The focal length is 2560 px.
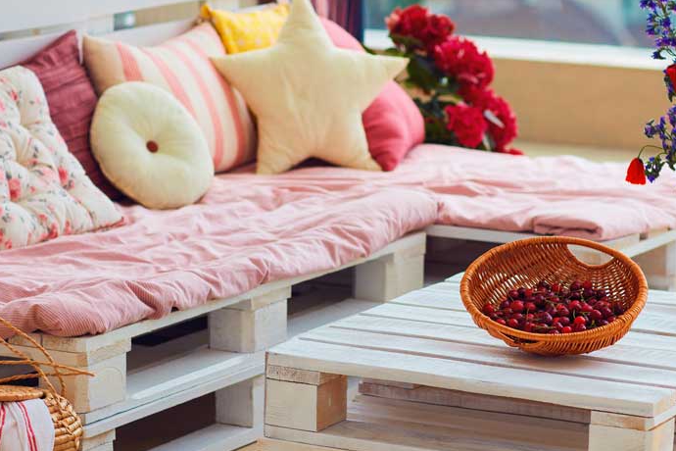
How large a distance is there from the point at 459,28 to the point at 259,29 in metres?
4.39

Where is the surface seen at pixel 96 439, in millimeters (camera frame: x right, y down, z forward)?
(-417, 370, 4425)

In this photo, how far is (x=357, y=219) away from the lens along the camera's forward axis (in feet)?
18.2

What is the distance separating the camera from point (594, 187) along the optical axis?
6305 millimetres

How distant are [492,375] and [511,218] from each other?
1842 millimetres

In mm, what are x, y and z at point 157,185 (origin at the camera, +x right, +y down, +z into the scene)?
(-418, -92, 5922)

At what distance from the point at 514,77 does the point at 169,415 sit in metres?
4.94

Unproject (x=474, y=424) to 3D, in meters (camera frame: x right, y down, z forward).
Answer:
(0.23, 0.34, 4.35)

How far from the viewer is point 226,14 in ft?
23.0

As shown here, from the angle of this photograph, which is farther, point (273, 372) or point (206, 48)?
point (206, 48)

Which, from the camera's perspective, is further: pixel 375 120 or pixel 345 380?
pixel 375 120

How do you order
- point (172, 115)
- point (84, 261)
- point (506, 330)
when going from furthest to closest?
point (172, 115), point (84, 261), point (506, 330)

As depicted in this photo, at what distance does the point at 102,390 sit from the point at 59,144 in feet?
4.20

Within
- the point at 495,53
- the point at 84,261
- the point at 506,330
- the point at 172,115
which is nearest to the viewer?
the point at 506,330

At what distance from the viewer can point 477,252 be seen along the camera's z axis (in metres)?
6.42

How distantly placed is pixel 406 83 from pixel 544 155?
6.41 ft

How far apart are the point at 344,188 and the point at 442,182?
281 millimetres

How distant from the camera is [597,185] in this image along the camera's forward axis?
6.36 meters

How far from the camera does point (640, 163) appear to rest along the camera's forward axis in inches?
171

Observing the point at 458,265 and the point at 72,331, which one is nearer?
the point at 72,331

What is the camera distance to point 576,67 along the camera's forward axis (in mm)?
9808

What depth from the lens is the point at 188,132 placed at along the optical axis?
609cm

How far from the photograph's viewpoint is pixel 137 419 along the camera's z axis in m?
4.84
